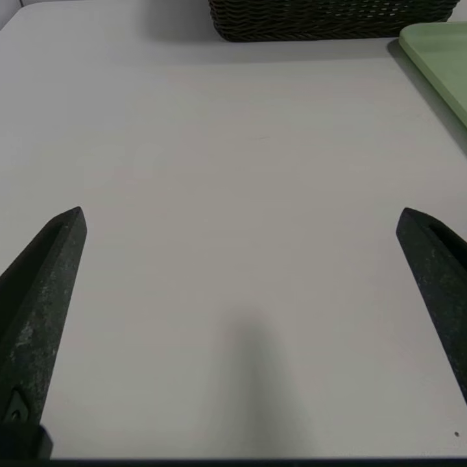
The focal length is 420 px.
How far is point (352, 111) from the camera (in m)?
0.33
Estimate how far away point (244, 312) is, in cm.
20.6
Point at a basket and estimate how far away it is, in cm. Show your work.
Pixel: (250, 20)
Endpoints: (213, 20), (443, 20)
Size in the image = 443 − 213 = 230 px
Actual size ≈ 22.7 cm
Depth = focal length × actual size ÷ size in the image = 420 × 22.7 ÷ 230 = 41.5 cm
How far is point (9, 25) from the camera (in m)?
0.50
